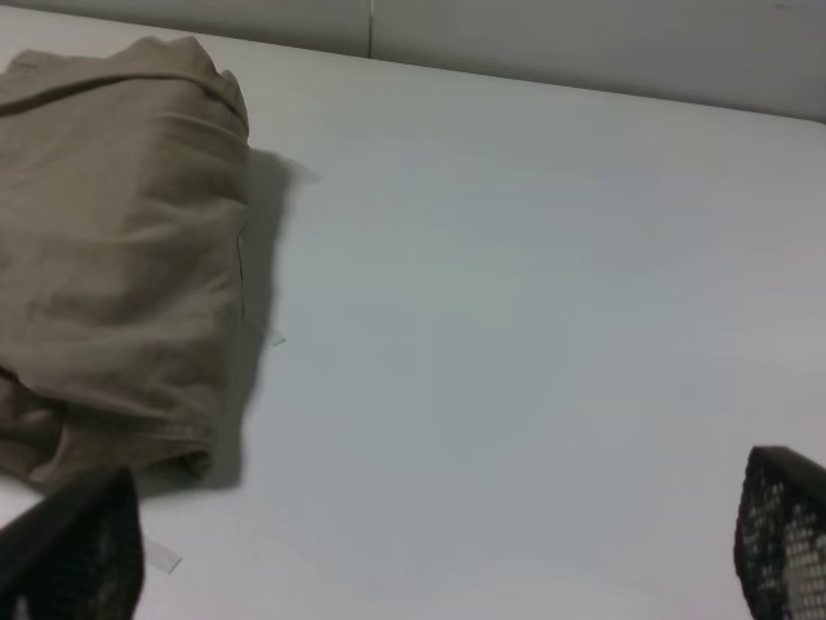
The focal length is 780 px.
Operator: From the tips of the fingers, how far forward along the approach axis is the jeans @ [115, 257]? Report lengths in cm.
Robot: Approx. 26.7 cm.
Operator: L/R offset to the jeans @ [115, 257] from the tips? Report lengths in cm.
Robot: Left 13.9 cm.
